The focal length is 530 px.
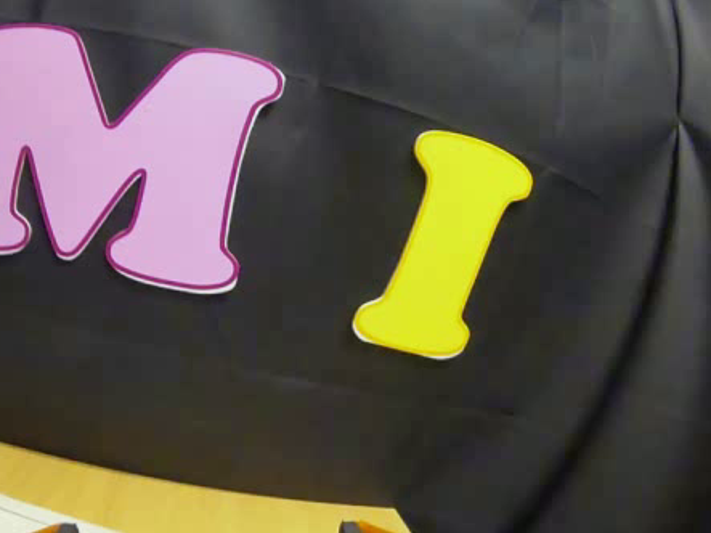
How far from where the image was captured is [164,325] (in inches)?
19.77

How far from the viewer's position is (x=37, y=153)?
0.427 metres

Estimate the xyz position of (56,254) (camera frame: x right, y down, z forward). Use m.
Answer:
(-0.296, -0.018, 0.453)

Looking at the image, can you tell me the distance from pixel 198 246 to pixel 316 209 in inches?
5.11

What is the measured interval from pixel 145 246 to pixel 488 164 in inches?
15.66

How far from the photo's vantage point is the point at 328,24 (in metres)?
0.505

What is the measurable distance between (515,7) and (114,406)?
0.750 meters

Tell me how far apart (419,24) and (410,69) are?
0.225ft

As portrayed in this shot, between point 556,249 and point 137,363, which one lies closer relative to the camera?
point 137,363

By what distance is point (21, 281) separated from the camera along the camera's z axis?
17.59 inches

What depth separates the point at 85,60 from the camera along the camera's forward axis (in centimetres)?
42.6

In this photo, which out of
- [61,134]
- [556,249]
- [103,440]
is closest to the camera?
[61,134]

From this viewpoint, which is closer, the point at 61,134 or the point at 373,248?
the point at 61,134

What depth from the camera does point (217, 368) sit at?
53.1 cm

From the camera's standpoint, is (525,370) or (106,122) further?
(525,370)

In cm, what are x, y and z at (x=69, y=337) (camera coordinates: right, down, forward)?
(-29.9, 8.5, 47.7)

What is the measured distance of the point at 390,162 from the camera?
0.548 meters

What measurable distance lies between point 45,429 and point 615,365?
77.8cm

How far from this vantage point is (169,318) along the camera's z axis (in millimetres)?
502

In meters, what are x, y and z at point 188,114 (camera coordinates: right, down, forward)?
(-0.155, -0.172, 0.467)

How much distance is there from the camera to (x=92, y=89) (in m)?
0.435

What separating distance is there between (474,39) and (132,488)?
738 mm

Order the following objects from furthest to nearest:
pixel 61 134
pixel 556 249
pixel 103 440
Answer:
1. pixel 556 249
2. pixel 103 440
3. pixel 61 134
